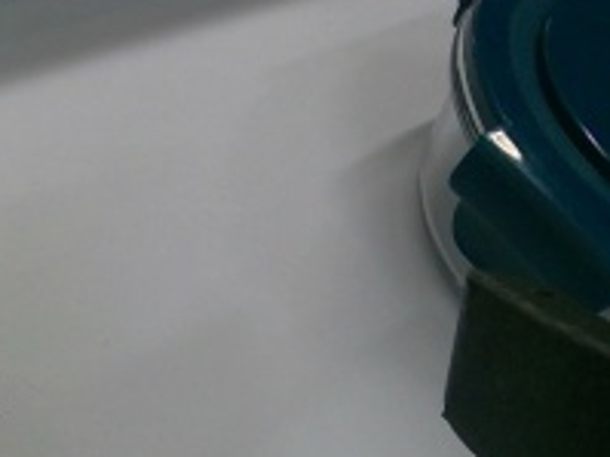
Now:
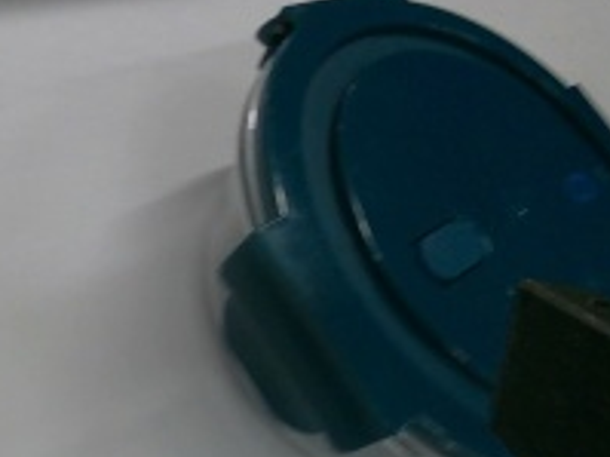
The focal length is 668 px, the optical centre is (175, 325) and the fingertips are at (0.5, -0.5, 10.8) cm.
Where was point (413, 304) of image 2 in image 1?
out of view
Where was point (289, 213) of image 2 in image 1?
[509, 120]
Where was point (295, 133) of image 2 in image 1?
[505, 58]
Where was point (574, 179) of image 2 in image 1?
out of view
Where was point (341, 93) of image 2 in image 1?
[542, 22]
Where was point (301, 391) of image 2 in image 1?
[537, 270]
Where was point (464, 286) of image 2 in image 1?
out of view
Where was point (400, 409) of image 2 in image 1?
out of view
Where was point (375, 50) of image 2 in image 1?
out of view
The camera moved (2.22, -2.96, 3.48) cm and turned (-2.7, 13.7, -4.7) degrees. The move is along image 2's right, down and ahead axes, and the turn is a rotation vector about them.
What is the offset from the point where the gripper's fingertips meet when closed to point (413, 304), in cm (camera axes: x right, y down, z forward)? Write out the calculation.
Match in image 1: out of view, so can't triangulate
Depth by eye ≈ 14.3 cm
Right of the camera = (x − centre x) × depth ÷ focal length = (413 − 175) × 14.3 ÷ 668 = 5.1 cm
Down from the camera = (y − centre y) × depth ÷ focal length = (304 − 325) × 14.3 ÷ 668 = -0.4 cm
From the fingertips = (right, down, depth) − fingertips = (5.1, -0.4, 14.3) − (0.5, -0.5, 10.8) = (4.6, 0.1, 3.5) cm
If I closed now, would that point be between the fingertips? no
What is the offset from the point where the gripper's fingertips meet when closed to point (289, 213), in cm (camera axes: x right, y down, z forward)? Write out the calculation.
Match in image 1: (509, 120)
Lens distortion: small
With the camera's turn undone = (509, 120) rotated by (2.7, -13.7, 4.7) degrees = (346, 124)
Shift in y = 124 − 213 = -89 px
Pixels from centre = 124 − 325 = -201 px
Depth = (focal length × move down − pixels from centre × move ahead) ÷ shift = (668 × (-2.96) − (-201) × 3.48) ÷ (-89) = (-1977.28 − (-699.48)) ÷ (-89) = -1277.8 ÷ (-89) = 14.4 cm
Right of the camera = (x − centre x) × depth ÷ focal length = (289 − 175) × 14.4 ÷ 668 = 2.5 cm
Down from the camera = (y − centre y) × depth ÷ focal length = (213 − 325) × 14.4 ÷ 668 = -2.4 cm
From the fingertips = (right, down, depth) − fingertips = (2.5, -2.4, 14.4) − (0.5, -0.5, 10.8) = (2.0, -1.9, 3.6) cm
If I closed now, would that point be between the fingertips? no
